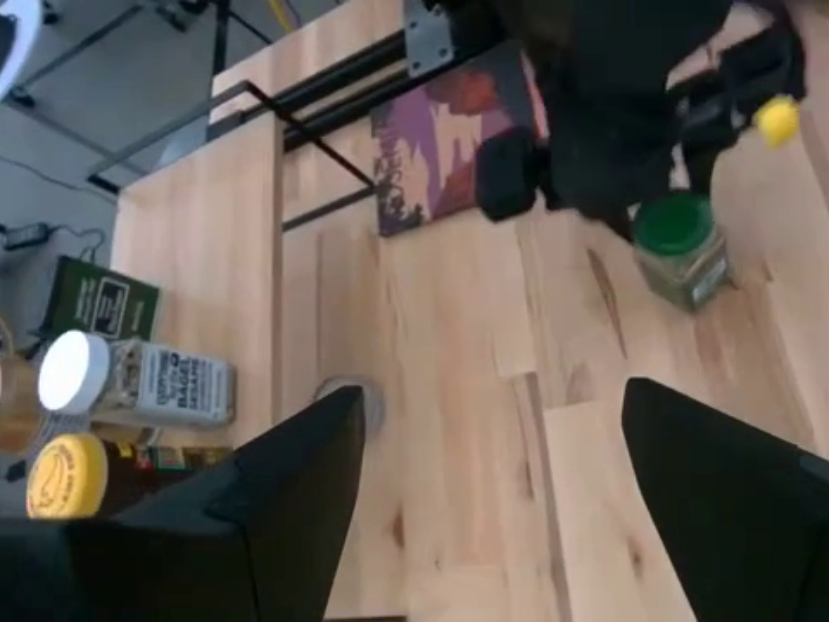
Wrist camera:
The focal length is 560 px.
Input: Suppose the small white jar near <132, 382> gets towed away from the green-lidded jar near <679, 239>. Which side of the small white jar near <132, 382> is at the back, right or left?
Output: Right.
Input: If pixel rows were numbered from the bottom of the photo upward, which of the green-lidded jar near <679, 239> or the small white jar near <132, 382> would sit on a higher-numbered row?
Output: The green-lidded jar.
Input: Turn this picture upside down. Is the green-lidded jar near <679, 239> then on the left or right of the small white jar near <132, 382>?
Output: Left.
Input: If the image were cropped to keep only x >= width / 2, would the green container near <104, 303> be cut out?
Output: Yes.
